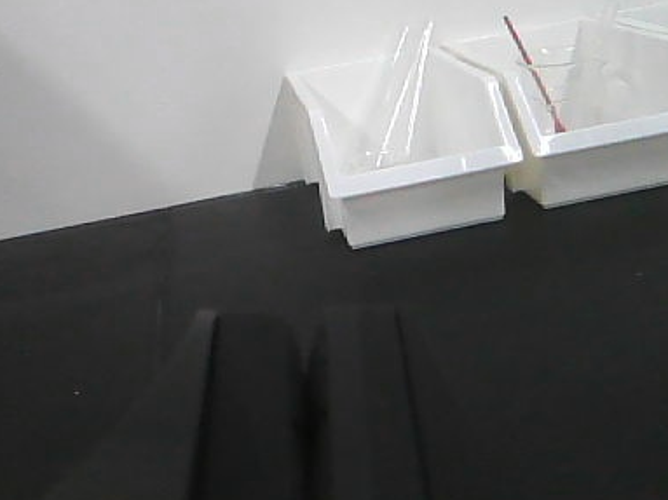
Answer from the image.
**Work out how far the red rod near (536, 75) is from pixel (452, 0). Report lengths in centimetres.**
Approximately 11 cm.

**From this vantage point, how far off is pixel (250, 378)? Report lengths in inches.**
Looks like 4 in.

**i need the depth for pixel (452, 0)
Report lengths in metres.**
It's about 0.84 m away.

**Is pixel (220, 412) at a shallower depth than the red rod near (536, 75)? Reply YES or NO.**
YES

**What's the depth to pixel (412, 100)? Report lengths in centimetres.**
84 cm.

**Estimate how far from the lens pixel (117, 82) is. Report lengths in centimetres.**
The camera is 81 cm from pixel (117, 82).

